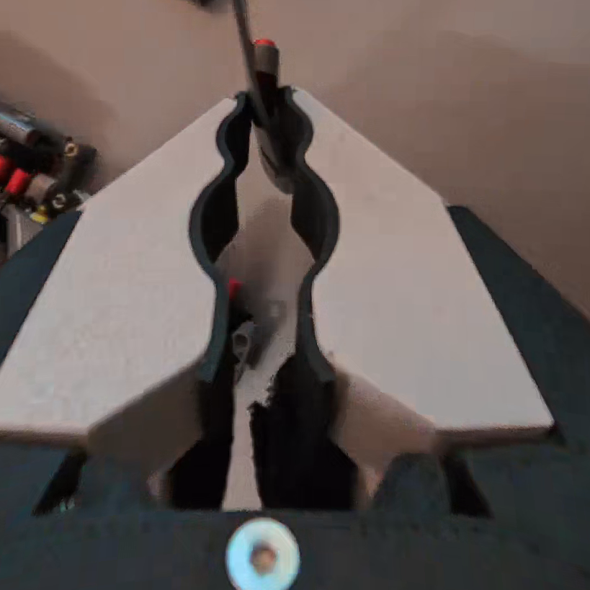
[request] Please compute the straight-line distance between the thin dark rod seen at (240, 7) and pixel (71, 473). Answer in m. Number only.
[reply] 0.091
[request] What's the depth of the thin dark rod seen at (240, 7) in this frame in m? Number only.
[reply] 0.111
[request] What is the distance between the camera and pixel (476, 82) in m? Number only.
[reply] 0.190
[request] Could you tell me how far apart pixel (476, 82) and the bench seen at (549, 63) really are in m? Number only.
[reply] 0.024
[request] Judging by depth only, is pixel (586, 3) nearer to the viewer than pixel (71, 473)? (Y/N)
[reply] N
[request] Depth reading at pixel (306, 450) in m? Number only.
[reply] 0.215
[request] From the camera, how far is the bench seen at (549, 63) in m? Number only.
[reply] 0.184
